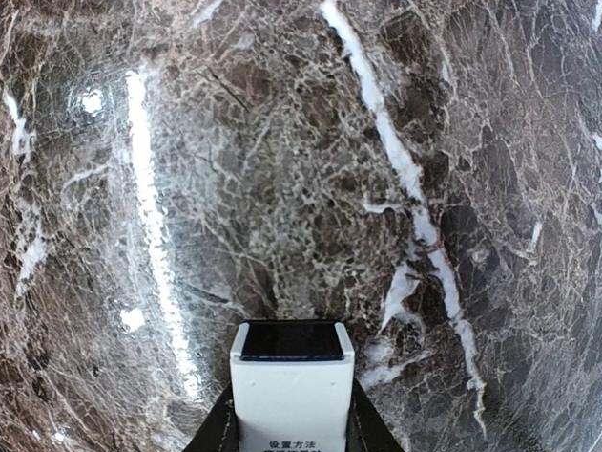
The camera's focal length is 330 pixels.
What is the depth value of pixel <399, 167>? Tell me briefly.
I'd estimate 8.9 centimetres.
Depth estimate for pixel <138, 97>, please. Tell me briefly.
8.3 centimetres, roughly.
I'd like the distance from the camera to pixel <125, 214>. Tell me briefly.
It's 8.7 centimetres away.
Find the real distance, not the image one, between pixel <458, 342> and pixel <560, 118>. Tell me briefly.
approx 9.0 centimetres
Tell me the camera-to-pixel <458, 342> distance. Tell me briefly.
9.7 centimetres, roughly.
